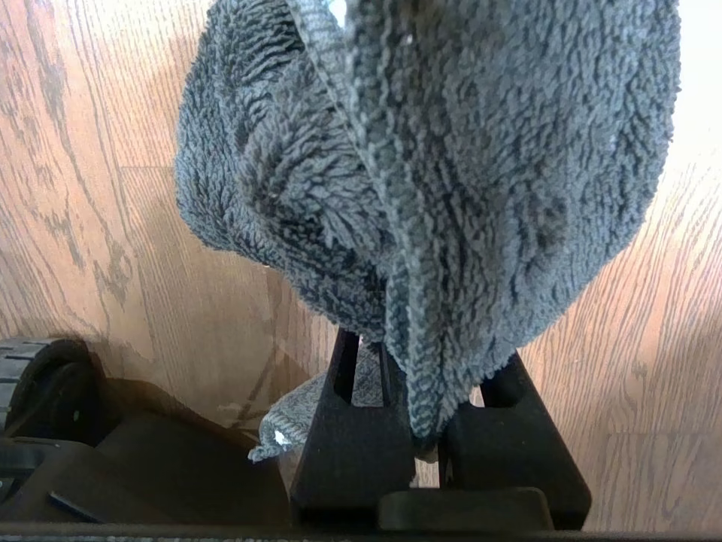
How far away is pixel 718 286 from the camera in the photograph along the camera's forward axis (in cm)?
47.4

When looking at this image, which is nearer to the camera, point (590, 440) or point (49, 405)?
point (49, 405)

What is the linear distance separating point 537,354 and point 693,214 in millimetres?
199

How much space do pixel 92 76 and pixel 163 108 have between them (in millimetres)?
62

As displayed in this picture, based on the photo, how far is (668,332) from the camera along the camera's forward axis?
1.628 feet

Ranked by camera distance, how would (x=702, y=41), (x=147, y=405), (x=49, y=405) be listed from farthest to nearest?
1. (x=147, y=405)
2. (x=49, y=405)
3. (x=702, y=41)

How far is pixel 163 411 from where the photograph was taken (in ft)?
1.810

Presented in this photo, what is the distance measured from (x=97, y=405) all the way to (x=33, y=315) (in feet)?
0.381

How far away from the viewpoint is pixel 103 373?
0.537m

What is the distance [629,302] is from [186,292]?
1.462ft

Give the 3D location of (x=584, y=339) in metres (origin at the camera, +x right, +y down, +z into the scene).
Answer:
(0.233, 0.072, 0.495)

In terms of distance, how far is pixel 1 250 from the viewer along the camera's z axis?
1.579 ft

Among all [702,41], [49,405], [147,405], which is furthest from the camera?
[147,405]

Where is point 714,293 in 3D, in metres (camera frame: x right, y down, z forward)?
(0.359, 0.023, 0.477)

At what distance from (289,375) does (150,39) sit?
33.9 centimetres

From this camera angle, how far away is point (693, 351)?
507 mm

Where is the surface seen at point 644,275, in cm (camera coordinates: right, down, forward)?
(27.9, 0.4, 46.6)

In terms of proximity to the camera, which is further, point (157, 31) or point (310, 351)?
point (310, 351)

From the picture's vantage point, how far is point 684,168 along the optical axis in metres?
0.422

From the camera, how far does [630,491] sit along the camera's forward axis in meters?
0.594

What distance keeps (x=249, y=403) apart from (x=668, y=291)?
458 mm

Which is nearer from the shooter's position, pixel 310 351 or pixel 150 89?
pixel 150 89

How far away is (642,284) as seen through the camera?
471 millimetres
